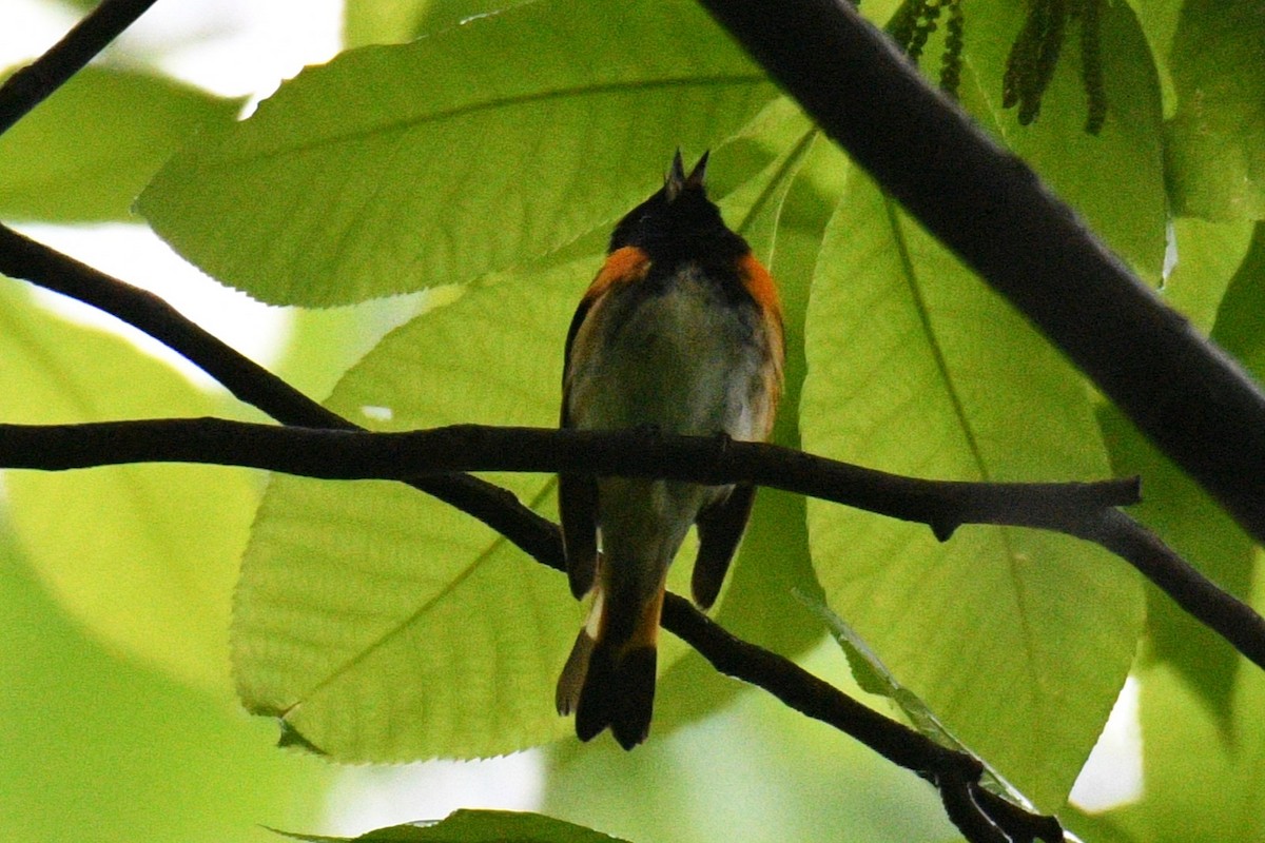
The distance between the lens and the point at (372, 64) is 15 in.
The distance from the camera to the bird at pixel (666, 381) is 21 in.
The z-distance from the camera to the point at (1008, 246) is 11 in.
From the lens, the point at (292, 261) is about 15 in away.
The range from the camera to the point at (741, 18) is 12 in.
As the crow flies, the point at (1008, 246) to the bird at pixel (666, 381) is 10 in.
